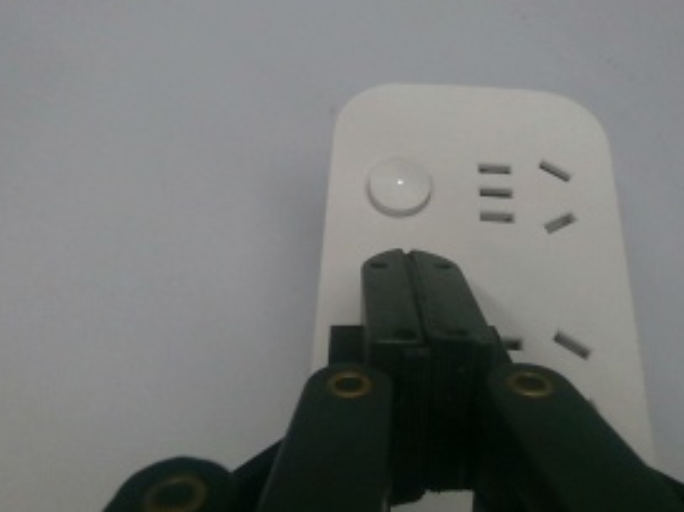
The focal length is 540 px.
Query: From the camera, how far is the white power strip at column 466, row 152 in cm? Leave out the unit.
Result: 13.5
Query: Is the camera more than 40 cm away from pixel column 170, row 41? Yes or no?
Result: no
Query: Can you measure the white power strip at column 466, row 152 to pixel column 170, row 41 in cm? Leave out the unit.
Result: 11.9
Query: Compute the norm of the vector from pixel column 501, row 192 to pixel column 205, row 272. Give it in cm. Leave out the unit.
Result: 8.3
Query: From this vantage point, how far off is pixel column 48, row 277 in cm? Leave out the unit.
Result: 15.2
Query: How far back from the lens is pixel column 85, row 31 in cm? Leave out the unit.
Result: 19.3
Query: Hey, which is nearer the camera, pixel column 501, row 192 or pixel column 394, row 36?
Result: pixel column 501, row 192
